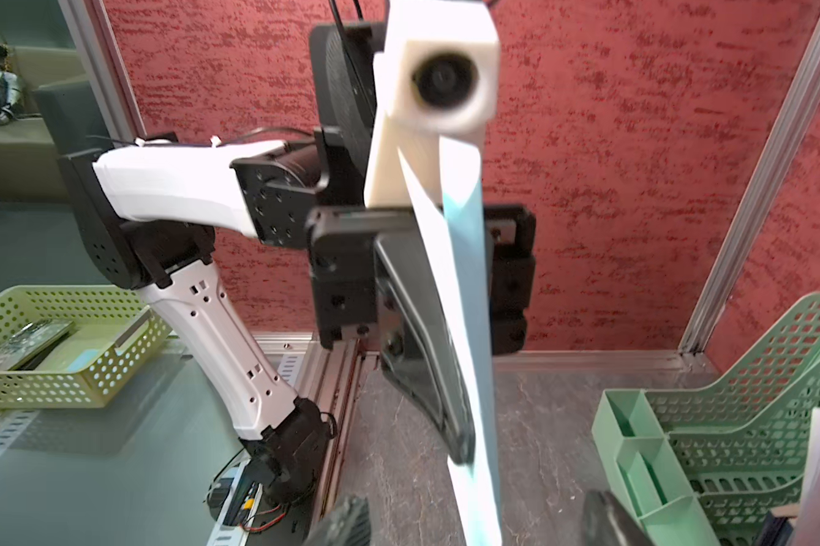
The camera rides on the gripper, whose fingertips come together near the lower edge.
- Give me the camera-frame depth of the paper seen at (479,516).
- Roughly 11.6 cm
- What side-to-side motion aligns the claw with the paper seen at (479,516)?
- Right by 0.2 cm
